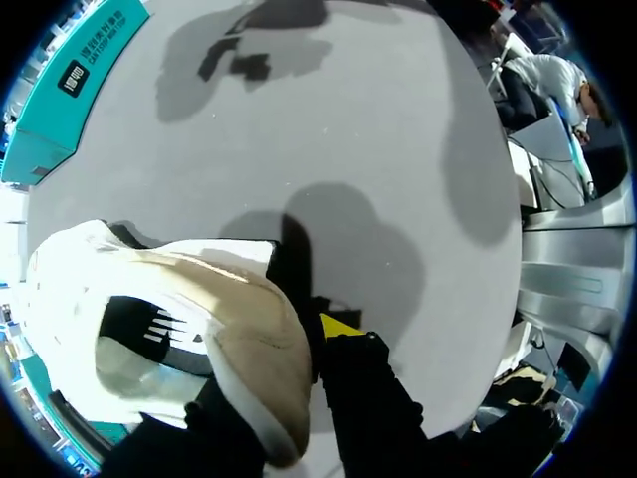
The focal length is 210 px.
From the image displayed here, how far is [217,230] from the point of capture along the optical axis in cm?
14.9

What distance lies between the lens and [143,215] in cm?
14.5

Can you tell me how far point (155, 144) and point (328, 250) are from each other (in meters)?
0.19

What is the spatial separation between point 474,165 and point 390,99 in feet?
0.36

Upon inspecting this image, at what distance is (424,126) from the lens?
0.520 ft

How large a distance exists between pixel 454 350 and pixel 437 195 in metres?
0.16

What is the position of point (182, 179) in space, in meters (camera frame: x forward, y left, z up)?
(0.147, 0.107, 0.049)

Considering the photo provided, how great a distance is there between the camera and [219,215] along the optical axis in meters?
0.15

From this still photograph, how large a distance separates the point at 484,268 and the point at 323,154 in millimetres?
193

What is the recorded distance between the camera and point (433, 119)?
0.16 metres

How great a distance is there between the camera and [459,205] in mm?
160

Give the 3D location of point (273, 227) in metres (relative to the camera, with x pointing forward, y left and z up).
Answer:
(0.152, 0.028, 0.008)

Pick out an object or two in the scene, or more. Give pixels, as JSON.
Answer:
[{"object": "heel wall", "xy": [250, 330]}]

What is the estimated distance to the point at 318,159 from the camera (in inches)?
6.04

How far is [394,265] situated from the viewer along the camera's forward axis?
15.6cm
